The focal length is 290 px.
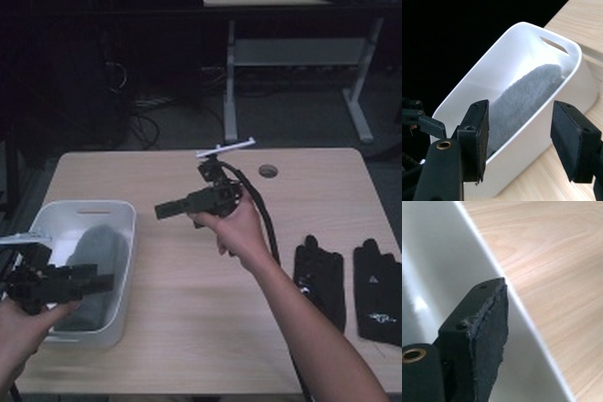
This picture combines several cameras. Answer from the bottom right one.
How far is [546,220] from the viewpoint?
34.4cm

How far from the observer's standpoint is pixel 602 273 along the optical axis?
1.098 ft

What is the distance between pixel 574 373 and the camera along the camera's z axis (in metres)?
0.266

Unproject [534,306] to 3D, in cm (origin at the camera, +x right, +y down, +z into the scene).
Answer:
(3.2, 0.5, 28.5)

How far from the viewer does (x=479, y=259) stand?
182 millimetres

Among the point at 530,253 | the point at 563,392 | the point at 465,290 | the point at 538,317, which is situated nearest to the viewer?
the point at 563,392

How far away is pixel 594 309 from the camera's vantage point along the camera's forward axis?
306 millimetres

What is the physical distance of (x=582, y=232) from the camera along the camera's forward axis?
0.355 meters

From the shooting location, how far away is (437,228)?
8.39 inches

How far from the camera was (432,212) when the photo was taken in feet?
0.695

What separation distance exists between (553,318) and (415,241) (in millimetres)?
141

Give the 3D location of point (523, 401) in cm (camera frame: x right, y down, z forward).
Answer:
(1.4, 6.1, 18.4)

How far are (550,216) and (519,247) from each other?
0.071 metres

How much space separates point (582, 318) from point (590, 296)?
0.107 ft

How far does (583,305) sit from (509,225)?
121 millimetres

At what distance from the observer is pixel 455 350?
0.069 m

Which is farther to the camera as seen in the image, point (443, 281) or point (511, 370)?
point (443, 281)

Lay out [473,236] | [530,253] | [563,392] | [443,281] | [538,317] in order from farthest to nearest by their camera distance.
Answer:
[530,253] → [538,317] → [443,281] → [473,236] → [563,392]

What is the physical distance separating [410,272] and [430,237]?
1.79 inches

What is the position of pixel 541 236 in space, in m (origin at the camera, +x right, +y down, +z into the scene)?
(0.045, -0.076, 0.330)

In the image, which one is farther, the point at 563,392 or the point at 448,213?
the point at 448,213

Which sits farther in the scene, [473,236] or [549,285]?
[549,285]

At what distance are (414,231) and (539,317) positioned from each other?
13.2 cm
